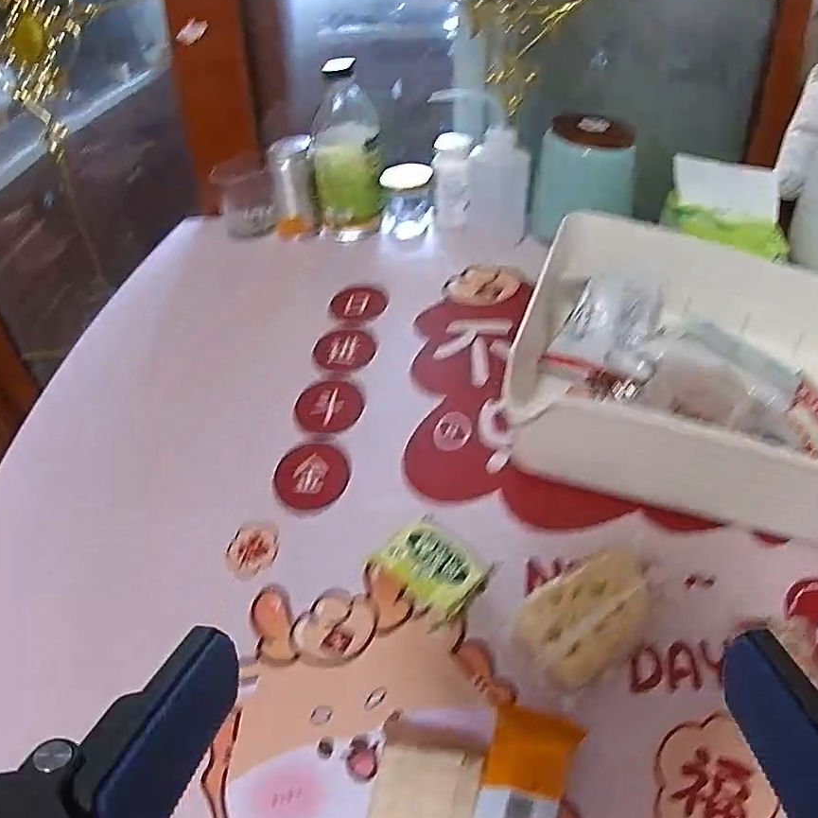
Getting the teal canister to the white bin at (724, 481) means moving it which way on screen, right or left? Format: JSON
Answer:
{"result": "right"}
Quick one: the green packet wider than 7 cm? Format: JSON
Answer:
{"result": false}
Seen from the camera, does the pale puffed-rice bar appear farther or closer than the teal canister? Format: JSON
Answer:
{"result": "closer"}
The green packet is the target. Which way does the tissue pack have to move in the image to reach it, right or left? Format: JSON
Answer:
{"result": "left"}
